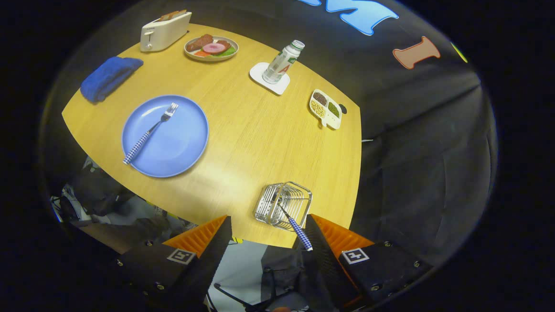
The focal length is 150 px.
[INFO] measured depth of the fork at pixel (145, 136): 234 mm.
[INFO] range to pixel (247, 253): 797 mm.
[INFO] pixel (354, 198) camera depth: 468 mm.
[INFO] the bottle at pixel (282, 61) depth (from camera): 348 mm.
[INFO] the blue plate at pixel (176, 142) distance from viewpoint: 283 mm.
[INFO] pixel (376, 199) z distance from camera: 574 mm.
[INFO] 3D dist the fork at pixel (145, 136) to the divided snack dish at pixel (326, 108): 546 mm.
